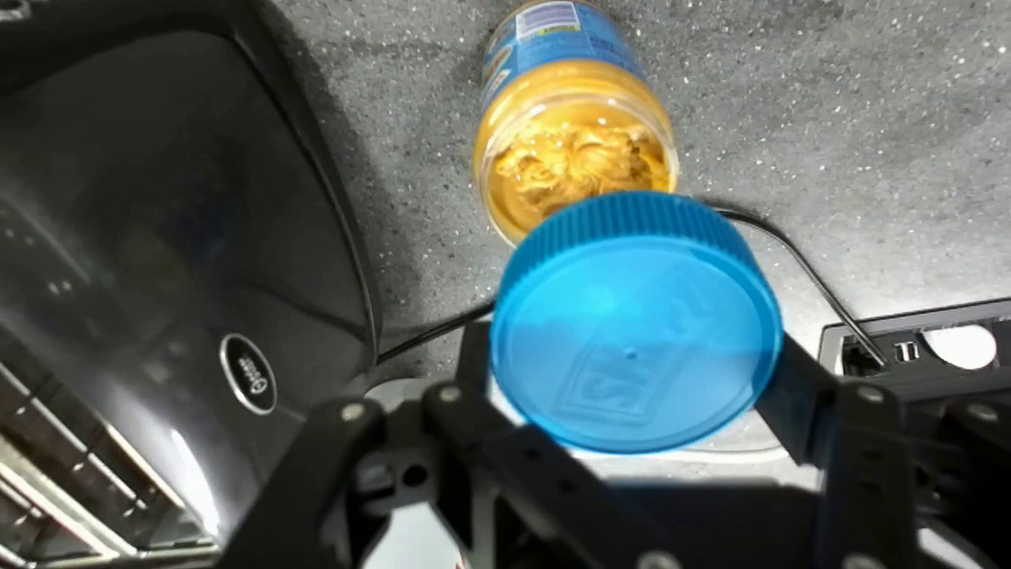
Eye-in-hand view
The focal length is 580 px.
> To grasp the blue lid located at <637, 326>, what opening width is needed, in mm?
around 69mm
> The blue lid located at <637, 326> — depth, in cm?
around 14cm
